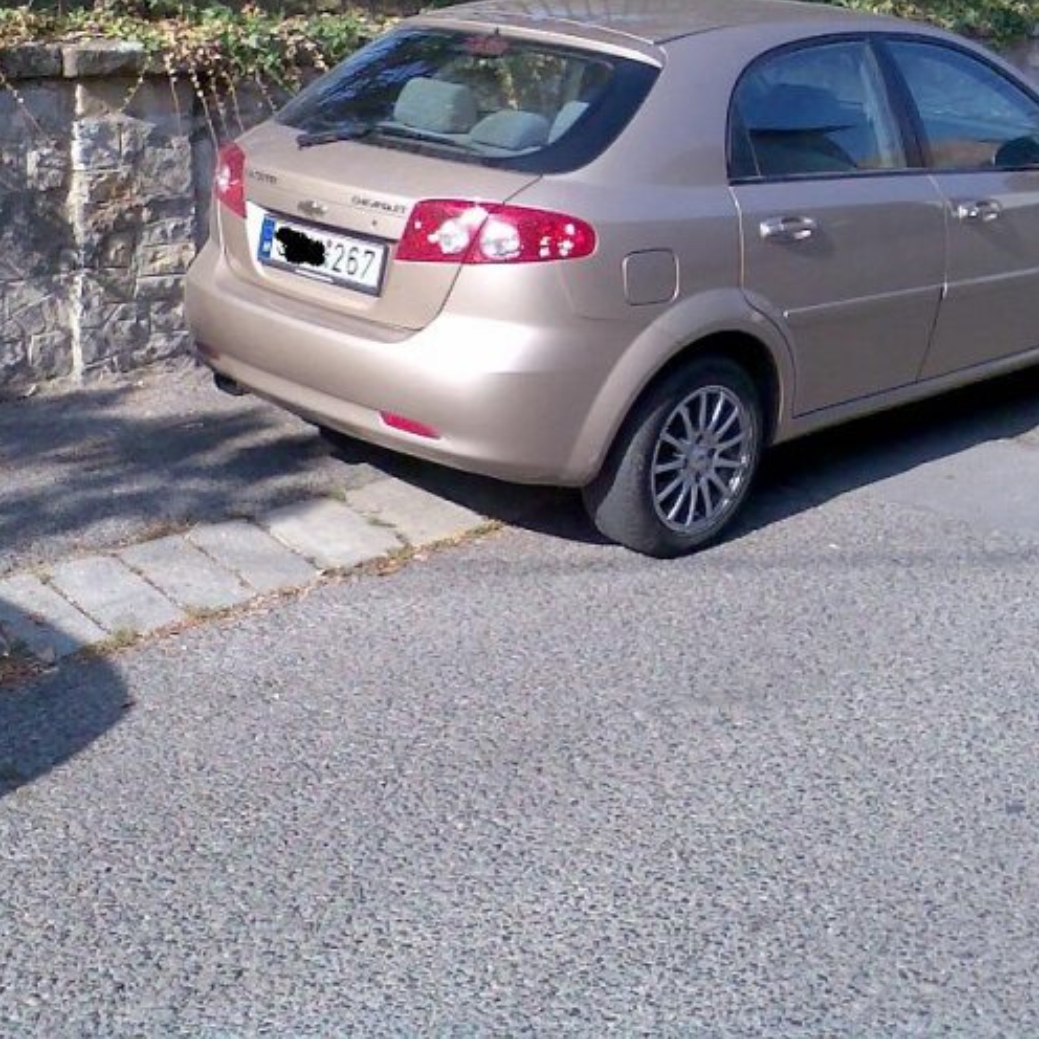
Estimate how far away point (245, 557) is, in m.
5.840
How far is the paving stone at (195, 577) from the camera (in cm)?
566.4
